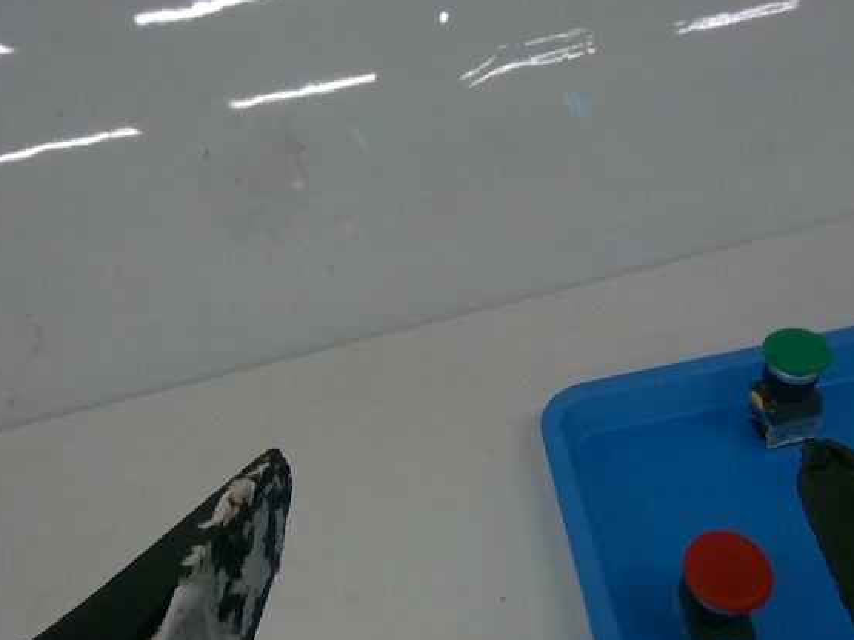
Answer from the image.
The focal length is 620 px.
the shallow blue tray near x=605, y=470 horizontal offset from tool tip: 0.065 m to the right
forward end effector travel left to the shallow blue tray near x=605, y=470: 0.225 m
